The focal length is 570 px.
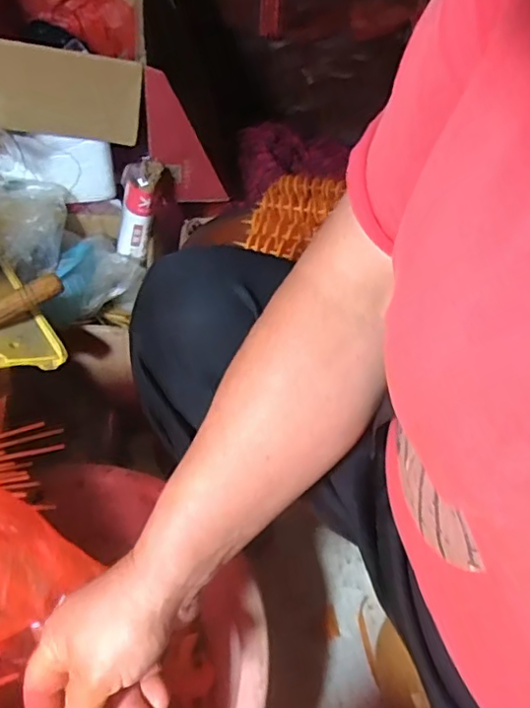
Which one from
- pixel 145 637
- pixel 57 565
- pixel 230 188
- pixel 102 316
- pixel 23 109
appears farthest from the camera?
pixel 230 188

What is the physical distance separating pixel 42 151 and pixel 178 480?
0.67 metres

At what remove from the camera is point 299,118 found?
4.734 ft

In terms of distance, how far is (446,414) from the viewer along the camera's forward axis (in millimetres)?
192

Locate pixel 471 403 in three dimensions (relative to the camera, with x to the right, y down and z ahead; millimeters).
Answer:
(65, 16, 179)

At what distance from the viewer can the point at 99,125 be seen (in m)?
0.74

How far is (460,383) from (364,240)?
134 millimetres

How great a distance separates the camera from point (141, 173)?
0.79 m

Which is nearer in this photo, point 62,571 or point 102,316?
point 62,571

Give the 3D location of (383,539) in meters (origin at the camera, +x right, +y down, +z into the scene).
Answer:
(0.077, 0.121, 0.368)

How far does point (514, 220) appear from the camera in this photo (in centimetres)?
17.4

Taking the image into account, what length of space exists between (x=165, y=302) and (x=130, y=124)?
1.494 feet

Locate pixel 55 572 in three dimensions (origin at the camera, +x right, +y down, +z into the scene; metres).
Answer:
(-0.132, 0.138, 0.357)

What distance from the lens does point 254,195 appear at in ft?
3.06

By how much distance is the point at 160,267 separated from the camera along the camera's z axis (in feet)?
1.35

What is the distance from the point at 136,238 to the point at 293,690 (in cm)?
60.8

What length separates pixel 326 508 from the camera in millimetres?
442

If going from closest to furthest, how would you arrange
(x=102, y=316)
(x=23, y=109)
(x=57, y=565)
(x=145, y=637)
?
(x=145, y=637)
(x=57, y=565)
(x=23, y=109)
(x=102, y=316)

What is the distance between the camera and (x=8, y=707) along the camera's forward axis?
359 millimetres

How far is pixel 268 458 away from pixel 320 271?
11.0 cm

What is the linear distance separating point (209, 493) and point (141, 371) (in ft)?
0.43

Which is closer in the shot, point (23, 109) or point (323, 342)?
point (323, 342)

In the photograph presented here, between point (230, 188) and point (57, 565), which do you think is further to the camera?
point (230, 188)
